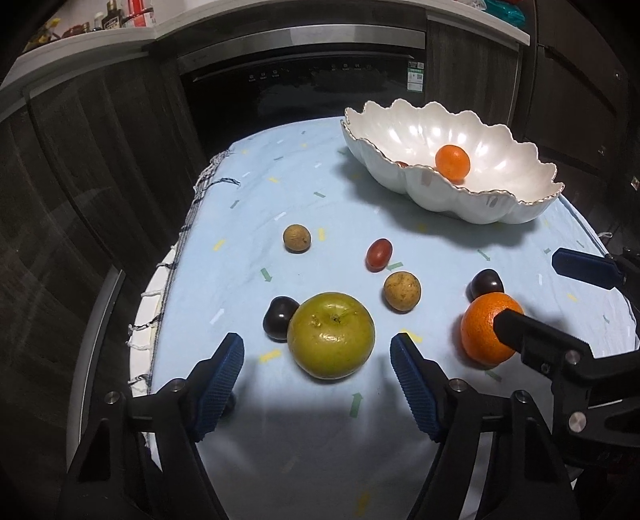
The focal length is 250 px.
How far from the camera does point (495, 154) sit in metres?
0.269

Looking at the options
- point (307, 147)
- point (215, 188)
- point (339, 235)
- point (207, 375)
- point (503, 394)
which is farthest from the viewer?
point (307, 147)

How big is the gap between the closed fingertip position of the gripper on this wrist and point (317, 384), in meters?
0.032

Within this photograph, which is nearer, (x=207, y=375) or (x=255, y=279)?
(x=207, y=375)

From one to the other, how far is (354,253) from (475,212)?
0.111m

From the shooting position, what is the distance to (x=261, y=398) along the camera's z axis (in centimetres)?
13.3

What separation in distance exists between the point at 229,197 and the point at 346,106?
0.422m

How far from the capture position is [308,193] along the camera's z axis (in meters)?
0.258

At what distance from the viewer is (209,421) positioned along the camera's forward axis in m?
0.063

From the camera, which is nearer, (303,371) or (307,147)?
(303,371)

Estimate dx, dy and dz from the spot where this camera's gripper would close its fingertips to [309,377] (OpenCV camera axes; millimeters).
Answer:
(-4, 28, 10)

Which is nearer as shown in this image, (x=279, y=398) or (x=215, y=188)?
(x=279, y=398)

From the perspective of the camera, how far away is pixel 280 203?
25.0 centimetres

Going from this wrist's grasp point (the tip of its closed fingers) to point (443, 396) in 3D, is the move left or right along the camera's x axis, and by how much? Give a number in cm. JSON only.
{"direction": "right", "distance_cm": 4.1}

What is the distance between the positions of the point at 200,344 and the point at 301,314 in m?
0.087

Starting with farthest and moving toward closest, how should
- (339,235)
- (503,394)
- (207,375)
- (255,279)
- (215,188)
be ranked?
(215,188) > (339,235) > (255,279) > (503,394) > (207,375)

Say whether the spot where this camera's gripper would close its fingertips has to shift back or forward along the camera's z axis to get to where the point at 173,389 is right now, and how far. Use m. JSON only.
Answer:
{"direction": "back", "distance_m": 0.065}

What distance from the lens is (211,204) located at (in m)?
0.257

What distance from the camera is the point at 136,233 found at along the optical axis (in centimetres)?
35.6

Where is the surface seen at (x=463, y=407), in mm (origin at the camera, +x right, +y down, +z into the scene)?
(45, 41, 59)

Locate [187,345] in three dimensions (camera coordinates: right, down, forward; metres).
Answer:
(-0.094, 0.052, 0.156)

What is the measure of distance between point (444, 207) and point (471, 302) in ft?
0.273

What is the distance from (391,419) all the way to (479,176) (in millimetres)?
313

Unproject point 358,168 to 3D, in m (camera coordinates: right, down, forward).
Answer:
(0.052, -0.132, 0.288)

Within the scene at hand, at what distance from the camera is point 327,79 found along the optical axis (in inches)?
17.11

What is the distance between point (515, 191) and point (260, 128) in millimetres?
555

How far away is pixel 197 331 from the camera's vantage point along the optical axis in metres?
0.163
